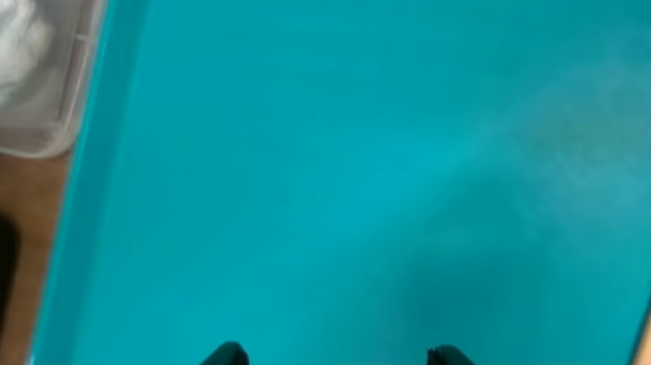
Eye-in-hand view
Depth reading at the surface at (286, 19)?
24.6 cm

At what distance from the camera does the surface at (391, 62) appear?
22.6 cm

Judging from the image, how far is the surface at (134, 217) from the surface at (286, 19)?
12.7 cm

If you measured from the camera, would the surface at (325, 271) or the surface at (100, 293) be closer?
The surface at (325, 271)

